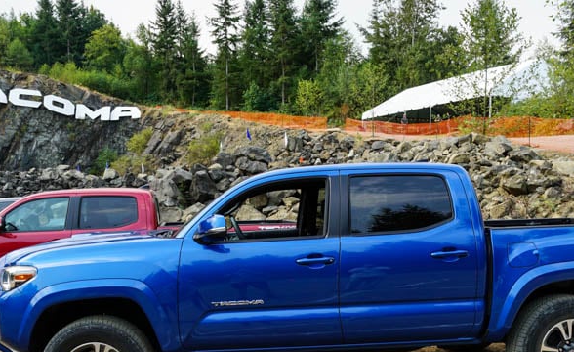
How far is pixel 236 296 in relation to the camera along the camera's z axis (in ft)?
12.6

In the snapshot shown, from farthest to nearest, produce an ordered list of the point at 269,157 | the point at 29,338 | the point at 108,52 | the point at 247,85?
the point at 108,52
the point at 247,85
the point at 269,157
the point at 29,338

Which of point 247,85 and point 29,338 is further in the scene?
point 247,85

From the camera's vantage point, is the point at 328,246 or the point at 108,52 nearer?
the point at 328,246

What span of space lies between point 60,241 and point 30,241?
9.51 ft

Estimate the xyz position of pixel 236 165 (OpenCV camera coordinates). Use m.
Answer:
(-1.82, -0.35, 18.56)

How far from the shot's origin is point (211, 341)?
3863mm

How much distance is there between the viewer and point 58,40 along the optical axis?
66878 mm

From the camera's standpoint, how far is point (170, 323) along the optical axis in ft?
12.6

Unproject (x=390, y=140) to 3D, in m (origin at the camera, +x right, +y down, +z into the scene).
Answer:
(4.44, -1.50, 22.47)

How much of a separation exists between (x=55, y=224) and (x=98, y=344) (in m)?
3.88

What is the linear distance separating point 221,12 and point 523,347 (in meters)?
55.4

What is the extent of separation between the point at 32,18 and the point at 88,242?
259ft

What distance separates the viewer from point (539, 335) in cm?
404

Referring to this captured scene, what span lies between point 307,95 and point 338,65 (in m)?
8.74

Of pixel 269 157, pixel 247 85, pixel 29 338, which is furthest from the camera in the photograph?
pixel 247 85

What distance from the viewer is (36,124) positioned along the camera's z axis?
41054mm

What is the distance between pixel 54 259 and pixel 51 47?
7131 centimetres

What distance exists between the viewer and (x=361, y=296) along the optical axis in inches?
155

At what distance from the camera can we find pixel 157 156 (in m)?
35.8

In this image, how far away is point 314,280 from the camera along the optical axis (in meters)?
3.90

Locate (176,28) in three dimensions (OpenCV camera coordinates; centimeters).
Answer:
(-1226, -1611, 5772)

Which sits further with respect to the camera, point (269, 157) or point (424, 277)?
point (269, 157)
